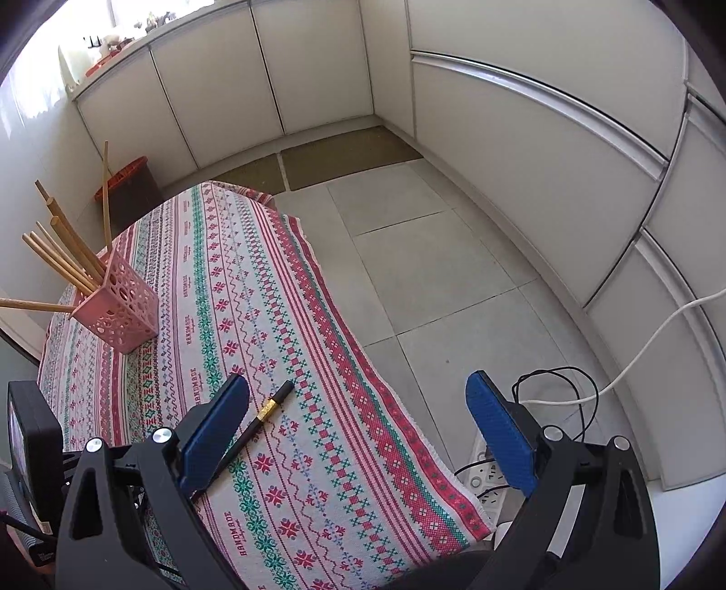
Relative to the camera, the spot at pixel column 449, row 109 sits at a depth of 22.4 inches.
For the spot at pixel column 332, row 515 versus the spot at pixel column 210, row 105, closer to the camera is the spot at pixel column 332, row 515.
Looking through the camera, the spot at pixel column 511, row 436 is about 2.8 inches away.
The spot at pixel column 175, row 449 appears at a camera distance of 2.4 inches.
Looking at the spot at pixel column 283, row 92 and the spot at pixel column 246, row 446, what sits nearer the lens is the spot at pixel column 246, row 446.
